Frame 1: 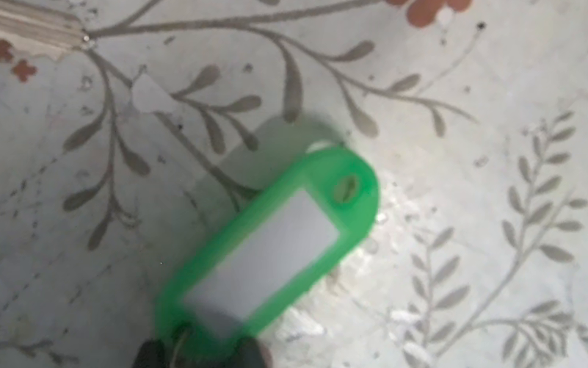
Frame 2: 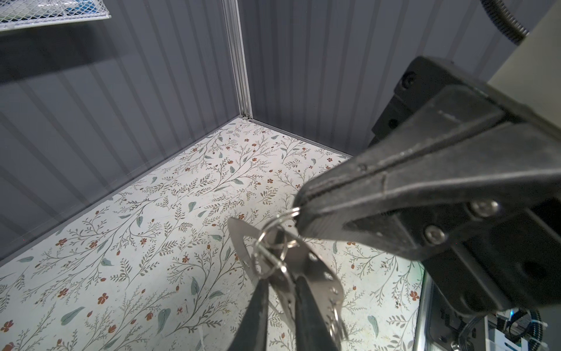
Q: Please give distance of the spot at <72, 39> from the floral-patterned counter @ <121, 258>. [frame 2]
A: My estimate is 43.0 centimetres.
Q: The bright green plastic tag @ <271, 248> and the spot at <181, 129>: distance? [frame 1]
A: 2.7 centimetres or so.
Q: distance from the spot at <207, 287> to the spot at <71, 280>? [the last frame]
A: Straight line: 26.8 centimetres.
